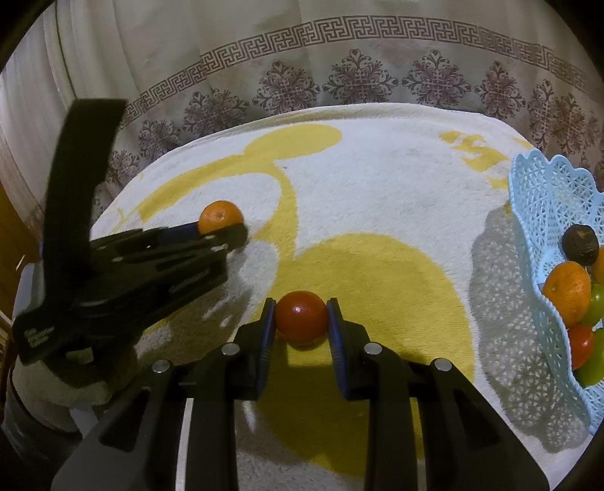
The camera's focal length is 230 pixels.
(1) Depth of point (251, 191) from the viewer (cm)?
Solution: 24.7cm
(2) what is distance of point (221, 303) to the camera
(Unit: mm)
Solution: 164mm
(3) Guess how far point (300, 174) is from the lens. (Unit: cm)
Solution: 24.4cm
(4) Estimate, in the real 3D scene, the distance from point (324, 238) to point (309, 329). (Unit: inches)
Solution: 3.3in
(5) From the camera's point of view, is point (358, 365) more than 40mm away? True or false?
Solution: true
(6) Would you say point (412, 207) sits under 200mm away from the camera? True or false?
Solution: true
